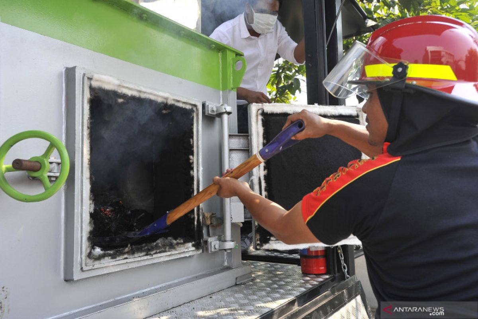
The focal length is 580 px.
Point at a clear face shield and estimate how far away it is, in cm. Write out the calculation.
Pixel: (360, 72)
Edge pixels: (323, 84), (404, 61)
Apparent size = sqrt((404 - 323)^2 + (84 - 61)^2) = 84 px
Real size ≈ 24.8 cm
Distance = focal length * real size / apparent size = 580 * 24.8 / 84 = 171.2 cm
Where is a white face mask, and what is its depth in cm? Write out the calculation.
Pixel: (262, 22)
Edge pixels: (245, 20), (275, 22)
Apparent size = sqrt((275 - 245)^2 + (22 - 20)^2) = 30 px
Real size ≈ 15.8 cm
Distance = focal length * real size / apparent size = 580 * 15.8 / 30 = 305.5 cm
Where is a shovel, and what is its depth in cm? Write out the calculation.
Pixel: (206, 192)
Edge pixels: (99, 246), (304, 127)
Apparent size = sqrt((304 - 99)^2 + (246 - 127)^2) = 237 px
Real size ≈ 78.5 cm
Distance = focal length * real size / apparent size = 580 * 78.5 / 237 = 192.1 cm
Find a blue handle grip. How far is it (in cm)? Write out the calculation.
Pixel: (282, 140)
Edge pixels: (262, 157), (303, 122)
Apparent size = sqrt((303 - 262)^2 + (157 - 122)^2) = 54 px
Real size ≈ 17.7 cm
Distance = focal length * real size / apparent size = 580 * 17.7 / 54 = 190.1 cm
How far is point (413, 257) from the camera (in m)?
1.471
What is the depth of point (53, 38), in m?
1.669
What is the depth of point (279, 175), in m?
2.232
